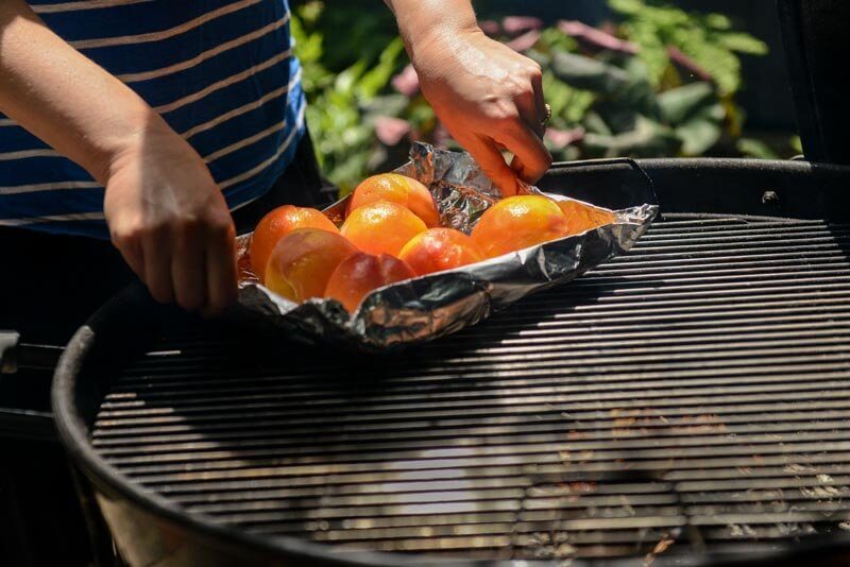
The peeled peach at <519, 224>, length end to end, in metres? 0.067 metres.
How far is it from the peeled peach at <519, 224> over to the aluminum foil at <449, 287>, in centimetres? 8.9 centimetres.
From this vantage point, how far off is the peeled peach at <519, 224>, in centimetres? 100.7 centimetres.
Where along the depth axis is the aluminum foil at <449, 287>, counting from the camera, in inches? 37.3 inches.
